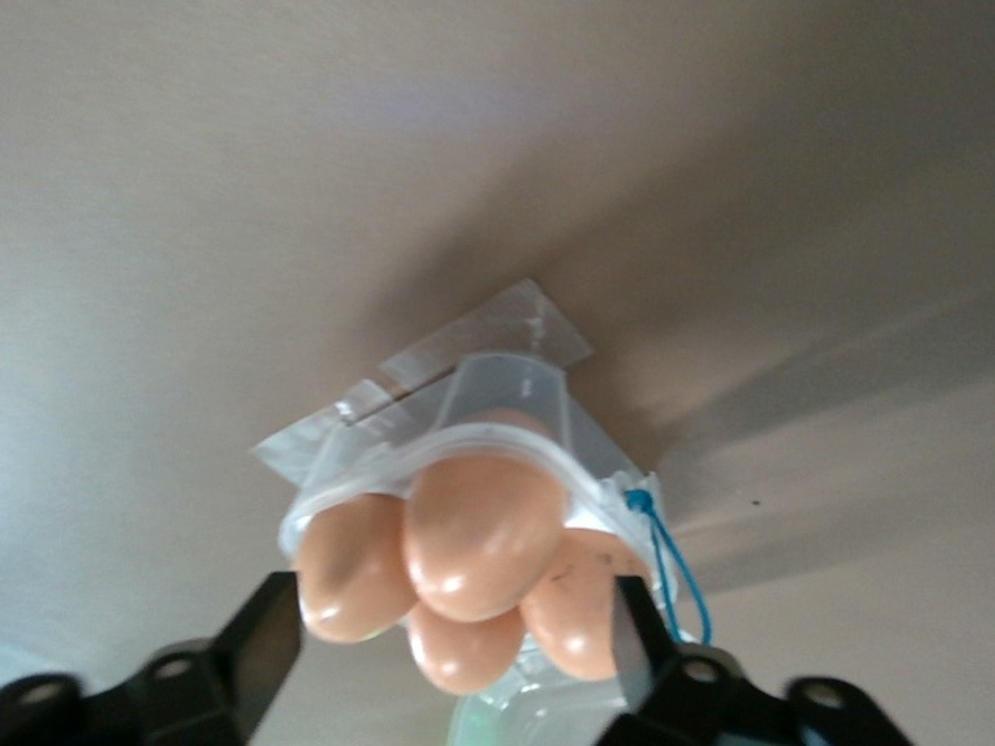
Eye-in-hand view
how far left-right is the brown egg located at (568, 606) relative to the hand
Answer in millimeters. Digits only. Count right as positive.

+30

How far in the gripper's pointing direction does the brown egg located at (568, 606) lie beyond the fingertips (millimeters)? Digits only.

5

